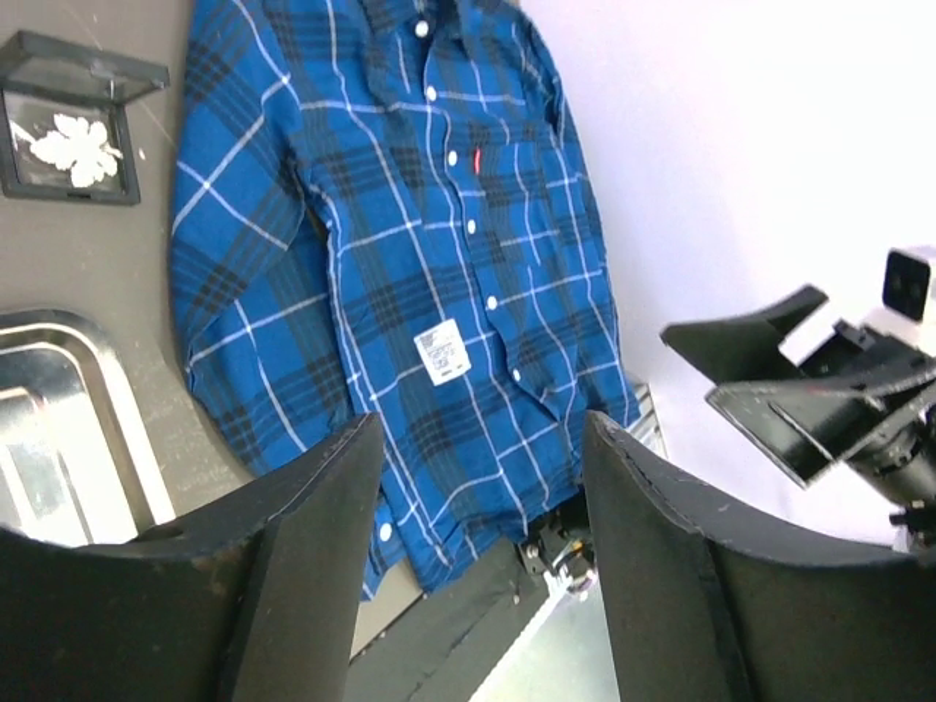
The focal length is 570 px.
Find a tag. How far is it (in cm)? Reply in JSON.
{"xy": [440, 347], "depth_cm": 53.4}
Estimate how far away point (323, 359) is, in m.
0.456
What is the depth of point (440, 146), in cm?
60.2
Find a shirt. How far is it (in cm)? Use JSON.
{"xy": [382, 176], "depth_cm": 51.8}
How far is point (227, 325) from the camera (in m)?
0.396
